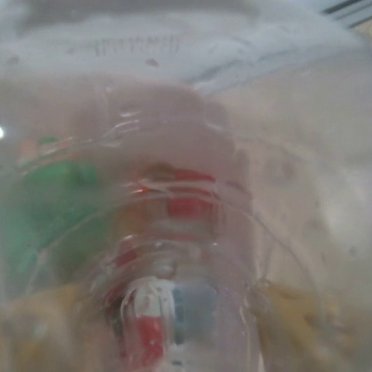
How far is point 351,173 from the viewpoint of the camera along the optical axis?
462mm

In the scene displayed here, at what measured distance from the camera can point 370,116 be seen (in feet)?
1.628

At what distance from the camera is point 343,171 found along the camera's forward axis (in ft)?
1.522

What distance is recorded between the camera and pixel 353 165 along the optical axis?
1.529 feet
